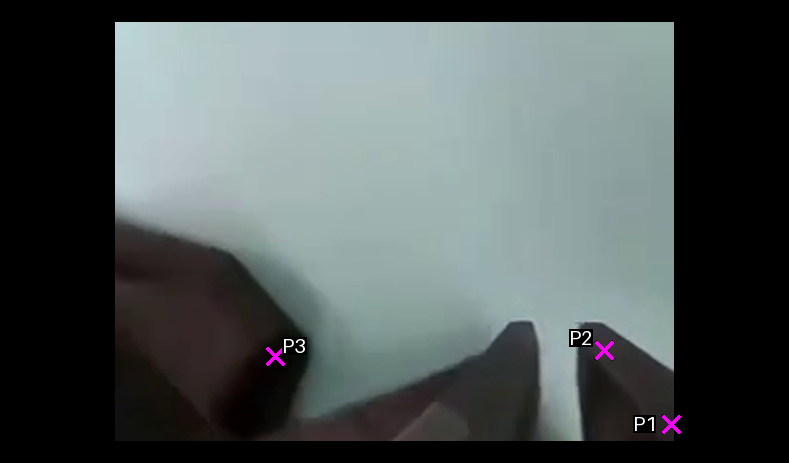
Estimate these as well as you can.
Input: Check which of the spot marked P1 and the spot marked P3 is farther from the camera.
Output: the spot marked P3
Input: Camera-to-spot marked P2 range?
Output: 9cm
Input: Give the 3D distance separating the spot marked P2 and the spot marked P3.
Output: 12cm
